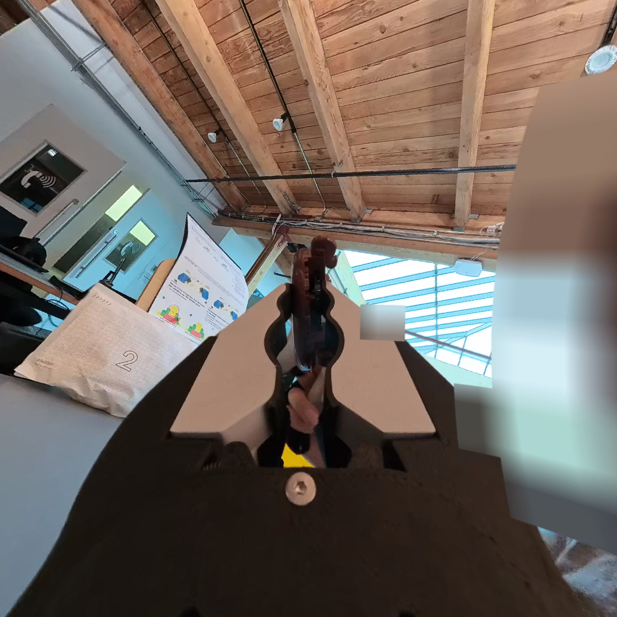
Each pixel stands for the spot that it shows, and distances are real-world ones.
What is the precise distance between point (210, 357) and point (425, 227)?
340.0cm

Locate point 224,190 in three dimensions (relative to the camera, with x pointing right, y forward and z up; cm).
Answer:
(-147.7, 456.7, 207.8)

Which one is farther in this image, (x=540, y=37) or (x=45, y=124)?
(x=45, y=124)

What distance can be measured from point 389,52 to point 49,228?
4.107m

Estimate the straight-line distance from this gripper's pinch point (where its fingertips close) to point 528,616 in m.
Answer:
0.134

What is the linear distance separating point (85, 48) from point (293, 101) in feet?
9.409

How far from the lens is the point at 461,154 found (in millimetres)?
2127

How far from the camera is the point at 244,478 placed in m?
0.052

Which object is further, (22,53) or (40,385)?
(22,53)

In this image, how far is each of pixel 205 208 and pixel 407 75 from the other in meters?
3.744

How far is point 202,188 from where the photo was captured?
4.703 m

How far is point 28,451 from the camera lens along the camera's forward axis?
0.292m

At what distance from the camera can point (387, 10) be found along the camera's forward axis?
72.01 inches

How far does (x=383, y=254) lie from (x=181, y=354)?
309.6cm

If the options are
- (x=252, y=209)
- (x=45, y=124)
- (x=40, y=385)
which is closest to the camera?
(x=40, y=385)

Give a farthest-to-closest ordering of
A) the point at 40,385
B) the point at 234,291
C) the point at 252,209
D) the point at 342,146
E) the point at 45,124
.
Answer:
the point at 252,209 → the point at 45,124 → the point at 342,146 → the point at 234,291 → the point at 40,385

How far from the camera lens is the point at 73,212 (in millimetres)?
3314

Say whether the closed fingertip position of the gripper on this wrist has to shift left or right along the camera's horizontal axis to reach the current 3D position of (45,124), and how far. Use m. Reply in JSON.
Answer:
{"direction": "left", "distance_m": 3.183}

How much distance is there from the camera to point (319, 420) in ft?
0.738

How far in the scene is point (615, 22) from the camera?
1.380 meters

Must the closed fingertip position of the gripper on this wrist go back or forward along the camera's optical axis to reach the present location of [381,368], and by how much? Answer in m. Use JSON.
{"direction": "back", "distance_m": 0.072}

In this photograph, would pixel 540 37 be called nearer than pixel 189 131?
Yes

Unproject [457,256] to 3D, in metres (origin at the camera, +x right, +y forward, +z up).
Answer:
(1.561, 2.713, 0.544)

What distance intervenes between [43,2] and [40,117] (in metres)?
1.488

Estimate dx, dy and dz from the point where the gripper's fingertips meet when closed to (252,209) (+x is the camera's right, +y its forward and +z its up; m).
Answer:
(-1.051, 4.700, 1.850)

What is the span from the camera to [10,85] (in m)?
2.886

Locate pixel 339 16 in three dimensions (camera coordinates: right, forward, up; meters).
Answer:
(0.241, 1.988, 2.240)
